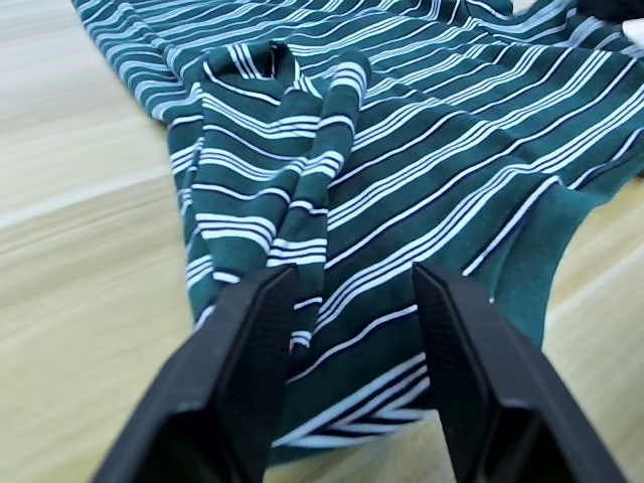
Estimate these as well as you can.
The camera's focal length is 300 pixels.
### Between the point at <496, 164> and the point at <545, 92>, what's closest to the camera?
(A) the point at <496, 164>
(B) the point at <545, 92>
A

### Identify whichever of the point at <223, 188> and the point at <624, 442> lies farther from the camera.
(A) the point at <624, 442>
(B) the point at <223, 188>
B

### Tell me if the point at <138, 208> is beyond 3 inches from the camera.
(A) No
(B) Yes
B

